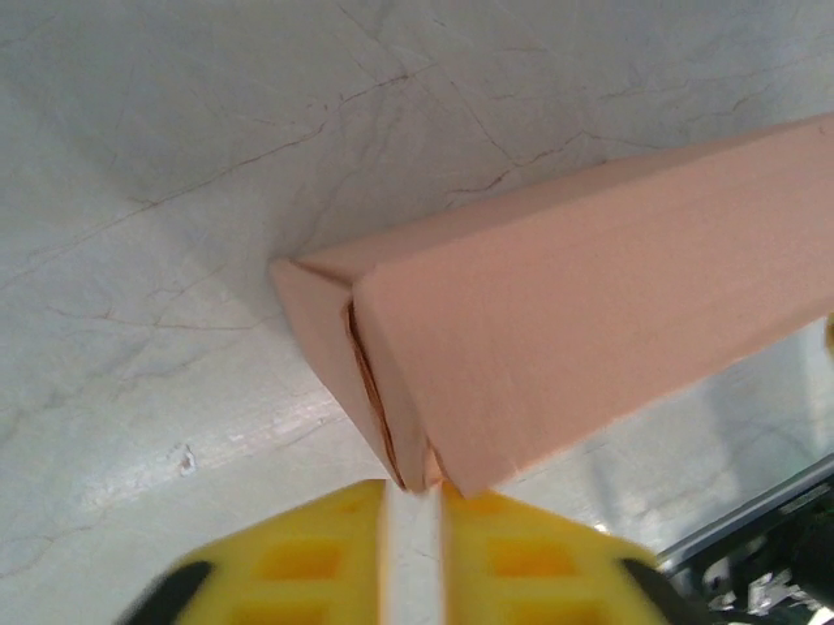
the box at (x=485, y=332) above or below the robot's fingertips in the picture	above
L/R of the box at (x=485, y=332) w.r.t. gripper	right
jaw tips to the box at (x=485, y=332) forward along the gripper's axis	10 millimetres
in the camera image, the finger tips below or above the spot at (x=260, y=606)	above
